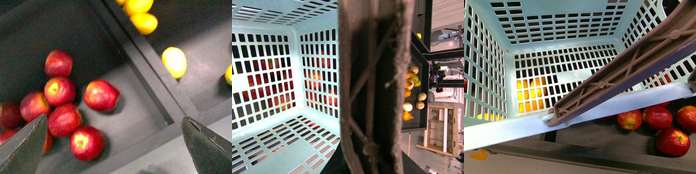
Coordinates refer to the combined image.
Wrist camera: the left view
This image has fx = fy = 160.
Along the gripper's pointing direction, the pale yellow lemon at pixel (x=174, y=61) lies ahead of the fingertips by 276mm.
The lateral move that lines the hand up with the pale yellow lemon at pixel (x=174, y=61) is 160mm right.
